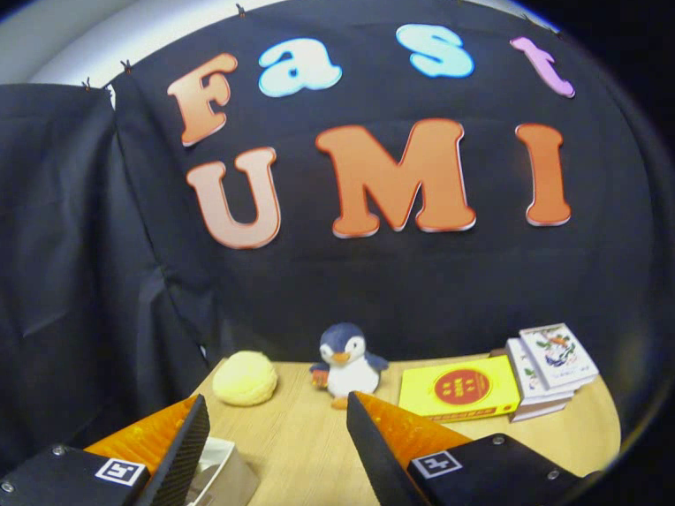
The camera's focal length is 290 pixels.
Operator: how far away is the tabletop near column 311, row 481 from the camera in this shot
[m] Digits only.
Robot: 0.370
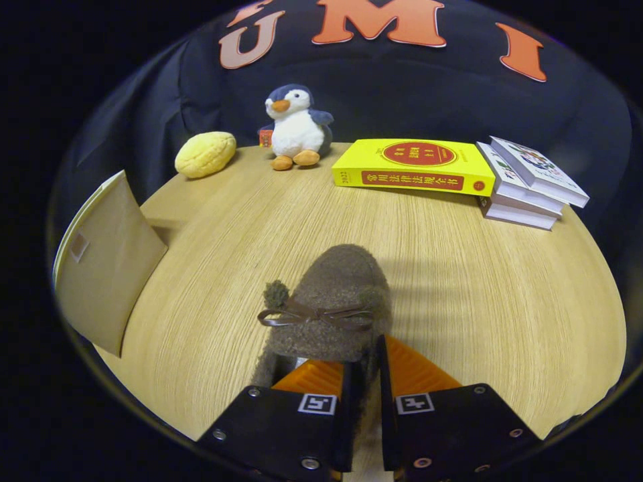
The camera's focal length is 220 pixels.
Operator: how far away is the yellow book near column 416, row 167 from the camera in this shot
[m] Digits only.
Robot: 0.296
